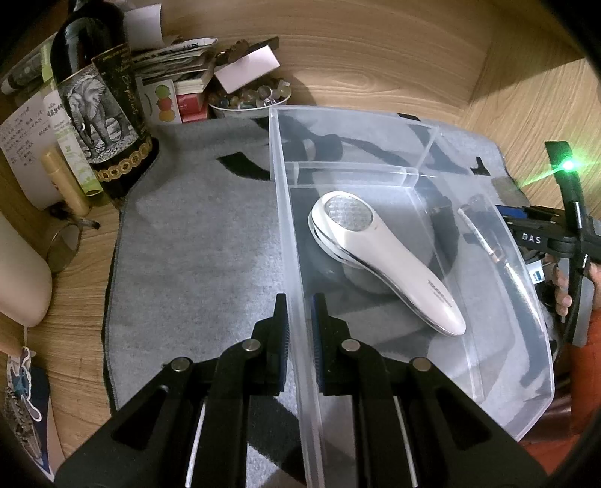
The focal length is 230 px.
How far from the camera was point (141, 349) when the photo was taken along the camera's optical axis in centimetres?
12.0

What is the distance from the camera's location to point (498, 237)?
0.124 metres

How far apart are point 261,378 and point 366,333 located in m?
0.102

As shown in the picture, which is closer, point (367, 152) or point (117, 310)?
point (117, 310)

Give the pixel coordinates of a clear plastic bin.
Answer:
(526, 338)

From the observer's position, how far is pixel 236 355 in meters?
0.069

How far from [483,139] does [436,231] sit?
319 millimetres

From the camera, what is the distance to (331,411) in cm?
11.6

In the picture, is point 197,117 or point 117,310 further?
point 197,117

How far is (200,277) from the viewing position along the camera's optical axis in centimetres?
15.6

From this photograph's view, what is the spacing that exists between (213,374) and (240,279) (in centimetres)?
9.7

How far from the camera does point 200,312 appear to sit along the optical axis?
14.2 centimetres

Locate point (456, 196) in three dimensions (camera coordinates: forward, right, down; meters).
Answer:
(0.167, 0.138, -0.040)

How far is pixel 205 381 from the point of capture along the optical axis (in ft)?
0.201

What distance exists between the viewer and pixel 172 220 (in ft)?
0.583

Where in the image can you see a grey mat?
(195,240)

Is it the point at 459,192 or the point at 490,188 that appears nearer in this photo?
the point at 459,192

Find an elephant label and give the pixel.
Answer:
(101, 113)

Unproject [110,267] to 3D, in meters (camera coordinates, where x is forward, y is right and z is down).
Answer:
(0.153, -0.168, 0.022)

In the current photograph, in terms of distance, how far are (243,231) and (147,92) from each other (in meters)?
0.186

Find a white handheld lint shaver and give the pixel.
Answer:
(383, 259)
